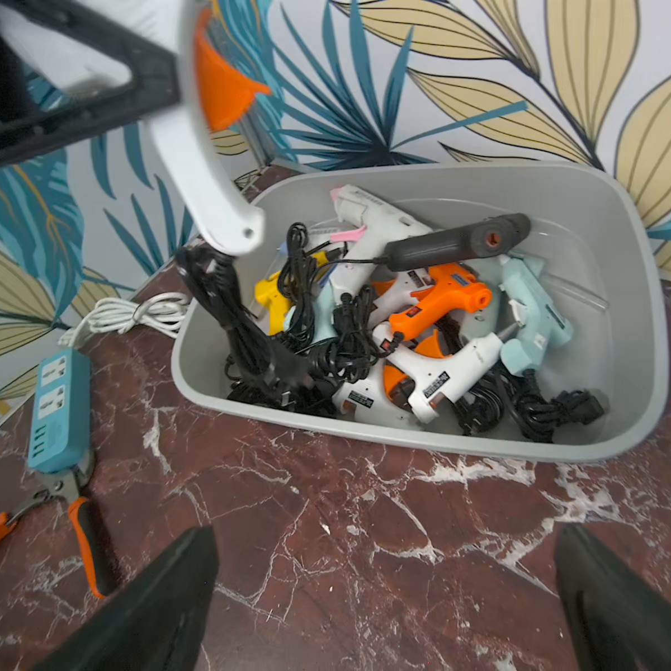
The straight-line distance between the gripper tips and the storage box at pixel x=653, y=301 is 32.9 cm.
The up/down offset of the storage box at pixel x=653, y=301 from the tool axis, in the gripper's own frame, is 3.4 cm down.
